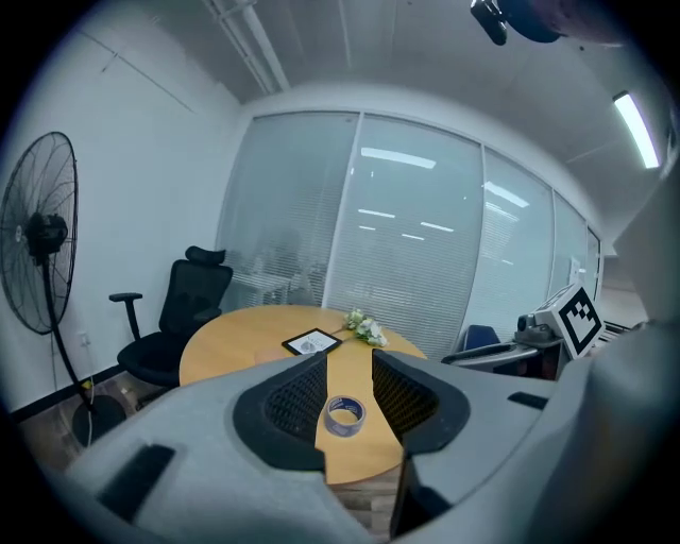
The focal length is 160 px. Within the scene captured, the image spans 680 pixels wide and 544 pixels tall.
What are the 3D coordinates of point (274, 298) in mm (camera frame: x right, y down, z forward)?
(-540, 202, 1197)

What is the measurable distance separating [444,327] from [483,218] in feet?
2.957

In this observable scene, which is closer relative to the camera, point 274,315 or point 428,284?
point 274,315

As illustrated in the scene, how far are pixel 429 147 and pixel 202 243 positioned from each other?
2048 mm

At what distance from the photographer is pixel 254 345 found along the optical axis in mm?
519

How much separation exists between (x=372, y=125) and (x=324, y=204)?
78.9 cm

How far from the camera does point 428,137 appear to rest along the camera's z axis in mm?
980

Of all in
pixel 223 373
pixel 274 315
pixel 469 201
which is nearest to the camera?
pixel 223 373

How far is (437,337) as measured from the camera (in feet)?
3.526

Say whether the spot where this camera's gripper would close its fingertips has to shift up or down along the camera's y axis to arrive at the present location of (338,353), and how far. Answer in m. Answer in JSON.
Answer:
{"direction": "down", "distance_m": 0.269}

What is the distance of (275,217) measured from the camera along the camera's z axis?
1.158 metres

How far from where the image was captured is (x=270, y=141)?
3.674 ft

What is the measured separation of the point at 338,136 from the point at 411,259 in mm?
1129

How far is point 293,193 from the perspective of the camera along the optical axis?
1.133m

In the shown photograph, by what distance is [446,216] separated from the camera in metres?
1.015

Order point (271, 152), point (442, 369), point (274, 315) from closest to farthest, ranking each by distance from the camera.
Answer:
1. point (442, 369)
2. point (274, 315)
3. point (271, 152)

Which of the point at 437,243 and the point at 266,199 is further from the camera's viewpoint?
the point at 266,199

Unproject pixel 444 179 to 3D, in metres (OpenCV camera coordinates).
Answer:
(0.762, -0.706, 0.996)

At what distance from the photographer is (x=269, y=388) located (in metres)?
0.057

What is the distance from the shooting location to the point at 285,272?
46.30 inches

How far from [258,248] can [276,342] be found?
0.873 metres

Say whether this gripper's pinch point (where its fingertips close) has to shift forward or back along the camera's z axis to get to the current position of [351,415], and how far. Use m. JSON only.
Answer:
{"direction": "forward", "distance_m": 0.202}

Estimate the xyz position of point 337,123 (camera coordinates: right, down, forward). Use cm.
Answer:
(-5.1, -123.7, 105.3)

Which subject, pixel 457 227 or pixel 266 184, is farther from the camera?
pixel 266 184

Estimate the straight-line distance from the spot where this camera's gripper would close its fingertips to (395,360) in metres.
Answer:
0.033

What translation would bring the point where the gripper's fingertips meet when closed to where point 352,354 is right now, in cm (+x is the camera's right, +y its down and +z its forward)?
(2.7, 27.9, 49.9)

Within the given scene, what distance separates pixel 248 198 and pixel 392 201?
116.2cm
